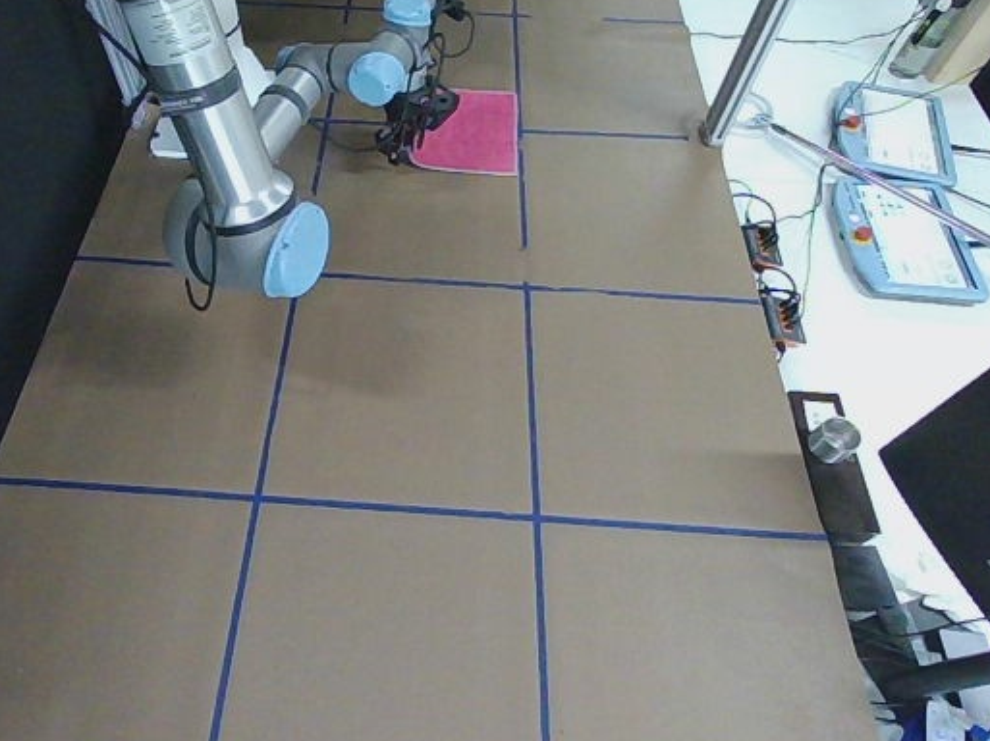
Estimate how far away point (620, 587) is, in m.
0.951
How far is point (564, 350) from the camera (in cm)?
116.1
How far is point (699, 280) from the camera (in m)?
1.243
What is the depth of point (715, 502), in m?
1.017
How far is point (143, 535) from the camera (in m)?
0.989
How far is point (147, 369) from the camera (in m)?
1.145
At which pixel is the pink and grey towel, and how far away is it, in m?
(479, 134), 1.448 m
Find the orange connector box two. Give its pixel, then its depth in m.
(780, 305), 1.292 m
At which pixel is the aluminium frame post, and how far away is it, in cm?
(749, 58), 126.3 cm
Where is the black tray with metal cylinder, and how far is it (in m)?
(842, 489), 1.067 m
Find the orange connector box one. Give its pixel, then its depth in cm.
(763, 242), 137.1 cm
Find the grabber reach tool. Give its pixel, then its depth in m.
(753, 112), 1.631 m
